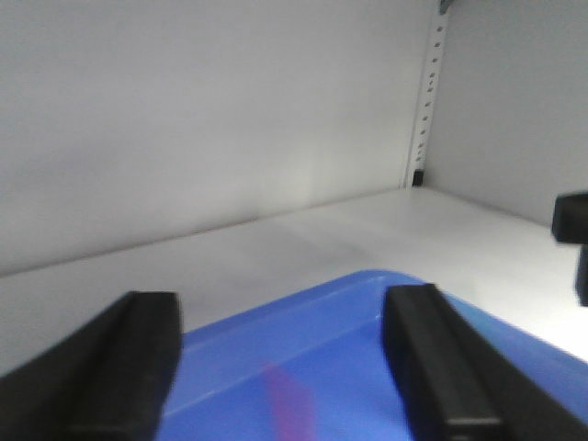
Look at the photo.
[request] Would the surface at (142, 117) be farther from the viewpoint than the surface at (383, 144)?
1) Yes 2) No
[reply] 2
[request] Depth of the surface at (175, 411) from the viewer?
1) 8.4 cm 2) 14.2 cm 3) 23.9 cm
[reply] 3
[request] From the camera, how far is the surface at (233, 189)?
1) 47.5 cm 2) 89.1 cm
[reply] 1
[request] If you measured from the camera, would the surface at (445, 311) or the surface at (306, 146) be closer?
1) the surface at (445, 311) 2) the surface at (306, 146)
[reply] 1
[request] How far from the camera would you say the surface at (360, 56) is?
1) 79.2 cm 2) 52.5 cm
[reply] 2
